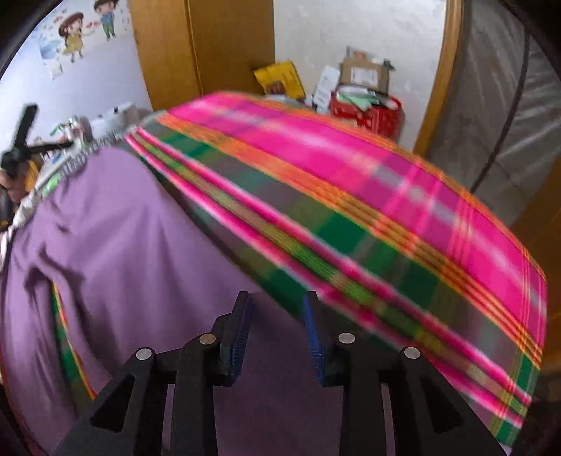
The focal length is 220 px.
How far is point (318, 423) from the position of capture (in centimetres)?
9.5

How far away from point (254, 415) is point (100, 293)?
0.156 meters

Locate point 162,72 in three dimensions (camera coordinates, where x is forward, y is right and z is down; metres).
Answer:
(0.790, -0.652, -0.934)

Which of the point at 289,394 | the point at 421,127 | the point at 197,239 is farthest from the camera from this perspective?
the point at 421,127

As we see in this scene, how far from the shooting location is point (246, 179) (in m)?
0.214

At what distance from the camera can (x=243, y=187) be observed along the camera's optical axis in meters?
0.206

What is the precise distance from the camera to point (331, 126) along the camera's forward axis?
0.916ft

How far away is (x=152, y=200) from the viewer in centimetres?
18.9

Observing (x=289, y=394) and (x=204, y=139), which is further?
(x=204, y=139)

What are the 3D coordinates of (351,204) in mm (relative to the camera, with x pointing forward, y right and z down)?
(192, 67, -34)

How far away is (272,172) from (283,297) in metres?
0.134

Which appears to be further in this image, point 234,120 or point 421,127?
point 421,127

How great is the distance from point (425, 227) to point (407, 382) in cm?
17.2

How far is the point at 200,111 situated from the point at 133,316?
37.3 cm

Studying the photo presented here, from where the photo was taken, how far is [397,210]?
0.617ft

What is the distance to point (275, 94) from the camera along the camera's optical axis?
1.060 meters

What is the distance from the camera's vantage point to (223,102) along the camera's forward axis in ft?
1.180

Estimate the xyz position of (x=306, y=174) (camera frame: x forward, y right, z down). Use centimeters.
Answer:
(21.6, 2.8, -6.9)

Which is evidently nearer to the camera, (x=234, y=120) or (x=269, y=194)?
(x=269, y=194)

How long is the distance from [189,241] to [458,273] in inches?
9.41

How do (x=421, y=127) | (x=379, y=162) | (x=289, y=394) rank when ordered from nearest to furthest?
(x=289, y=394) → (x=379, y=162) → (x=421, y=127)

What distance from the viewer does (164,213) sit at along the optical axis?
178mm

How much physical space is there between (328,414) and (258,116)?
0.375m
